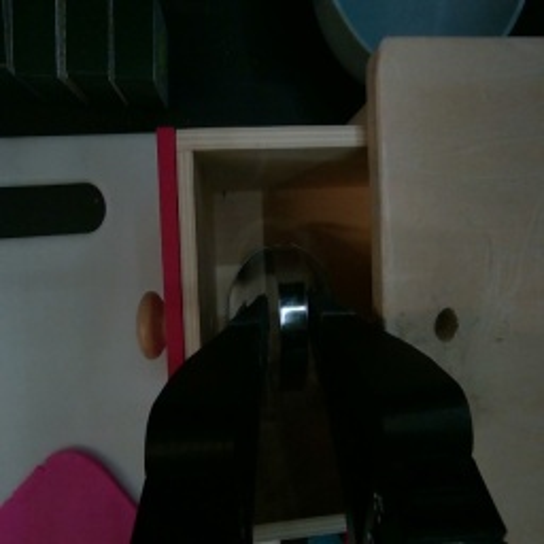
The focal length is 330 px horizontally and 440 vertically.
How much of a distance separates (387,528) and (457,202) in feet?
0.269

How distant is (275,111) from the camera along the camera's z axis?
0.212 meters

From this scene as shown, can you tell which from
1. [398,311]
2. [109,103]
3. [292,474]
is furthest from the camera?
[109,103]

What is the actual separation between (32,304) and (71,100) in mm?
92

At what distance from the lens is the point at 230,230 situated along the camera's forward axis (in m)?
0.201

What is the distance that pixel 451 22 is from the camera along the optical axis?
0.204 metres

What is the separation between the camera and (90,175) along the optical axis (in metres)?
0.196

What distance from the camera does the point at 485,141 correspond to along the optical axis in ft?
0.370

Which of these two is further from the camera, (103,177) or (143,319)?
(103,177)

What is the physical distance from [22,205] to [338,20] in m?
0.191

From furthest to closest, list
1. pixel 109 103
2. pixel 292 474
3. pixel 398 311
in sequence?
pixel 109 103 → pixel 292 474 → pixel 398 311

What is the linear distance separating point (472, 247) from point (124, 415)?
195 mm

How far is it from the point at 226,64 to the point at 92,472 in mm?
204

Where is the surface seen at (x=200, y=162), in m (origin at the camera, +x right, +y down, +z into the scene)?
(-0.027, -0.033, 0.131)

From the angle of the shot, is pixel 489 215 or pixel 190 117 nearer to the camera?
pixel 489 215

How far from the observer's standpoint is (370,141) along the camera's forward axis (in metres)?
0.114

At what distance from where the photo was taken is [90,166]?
0.643ft

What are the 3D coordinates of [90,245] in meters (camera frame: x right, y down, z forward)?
(-0.107, -0.012, 0.197)

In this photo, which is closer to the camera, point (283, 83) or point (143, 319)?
point (143, 319)

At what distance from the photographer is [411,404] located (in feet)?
0.234

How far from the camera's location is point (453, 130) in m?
0.111

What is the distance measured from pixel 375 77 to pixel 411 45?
0.046 ft

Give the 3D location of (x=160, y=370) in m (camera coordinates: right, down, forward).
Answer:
(-0.067, 0.045, 0.204)
